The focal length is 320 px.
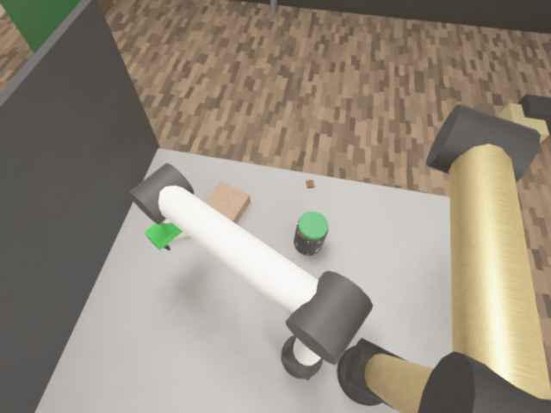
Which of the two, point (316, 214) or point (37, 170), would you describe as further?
point (316, 214)

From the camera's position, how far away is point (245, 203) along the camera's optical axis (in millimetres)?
1018

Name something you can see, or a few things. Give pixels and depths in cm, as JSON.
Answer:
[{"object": "jar", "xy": [311, 233], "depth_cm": 87.0}, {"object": "box", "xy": [229, 201], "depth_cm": 100.2}]

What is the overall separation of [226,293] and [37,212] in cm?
49.2

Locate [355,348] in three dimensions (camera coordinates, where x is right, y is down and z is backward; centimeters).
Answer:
(18.9, 33.5, -75.8)

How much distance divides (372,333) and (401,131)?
1.792 meters

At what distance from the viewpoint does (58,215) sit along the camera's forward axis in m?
0.726

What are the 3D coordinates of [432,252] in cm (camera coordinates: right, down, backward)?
(48.6, 14.2, -99.7)

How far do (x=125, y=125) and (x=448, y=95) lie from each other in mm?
2446

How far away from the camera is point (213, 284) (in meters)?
0.925

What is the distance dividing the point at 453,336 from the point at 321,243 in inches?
22.38

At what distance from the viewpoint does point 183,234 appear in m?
0.968

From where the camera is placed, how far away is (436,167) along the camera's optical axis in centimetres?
50.7

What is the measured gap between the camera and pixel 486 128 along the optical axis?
45.7 centimetres

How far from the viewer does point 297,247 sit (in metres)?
0.959

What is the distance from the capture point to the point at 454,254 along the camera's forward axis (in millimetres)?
398

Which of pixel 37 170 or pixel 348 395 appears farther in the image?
pixel 348 395
